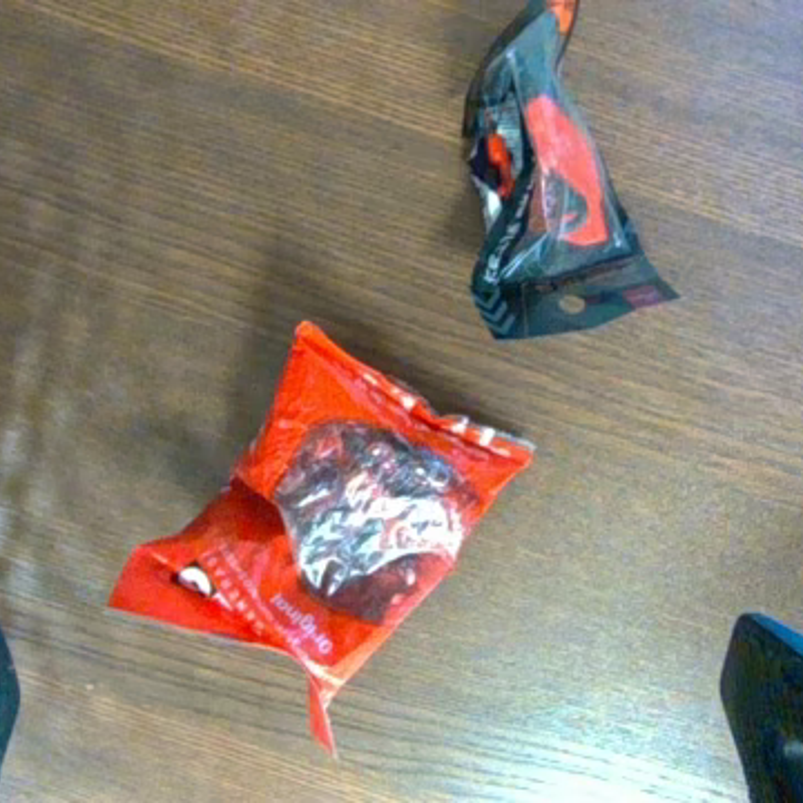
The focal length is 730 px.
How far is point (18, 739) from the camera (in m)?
0.334
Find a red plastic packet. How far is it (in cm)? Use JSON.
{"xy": [315, 554], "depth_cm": 28.4}
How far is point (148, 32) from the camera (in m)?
0.305
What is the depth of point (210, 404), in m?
0.316
